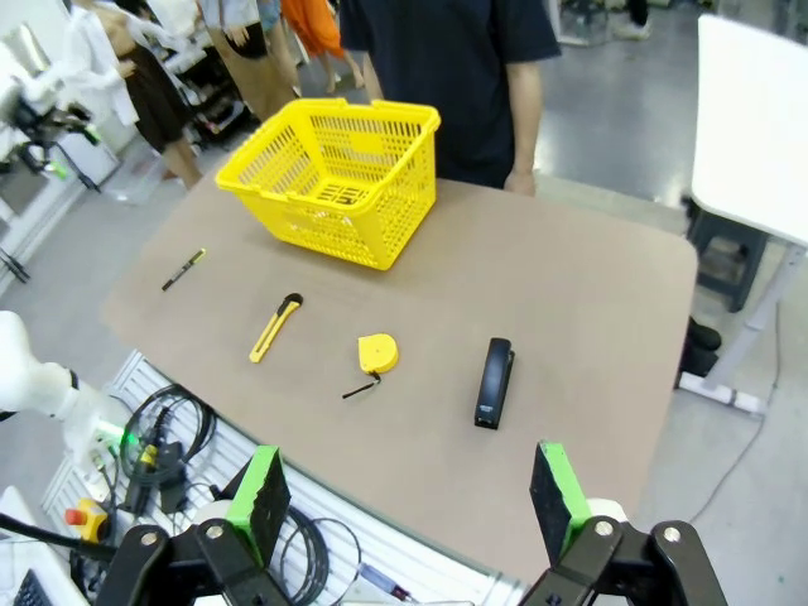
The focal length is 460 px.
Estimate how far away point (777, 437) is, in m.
1.198
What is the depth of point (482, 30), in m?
0.723
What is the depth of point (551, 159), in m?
2.196
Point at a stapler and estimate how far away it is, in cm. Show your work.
Location: (493, 383)
Endpoints: (485, 426), (504, 339)
Size in the image = √((504 - 485)² + (426 - 339)²) = 89 px
True size ≈ 11.8 cm
Distance = focal length · true size / size in the image = 460 · 11.8 / 89 = 61.0 cm
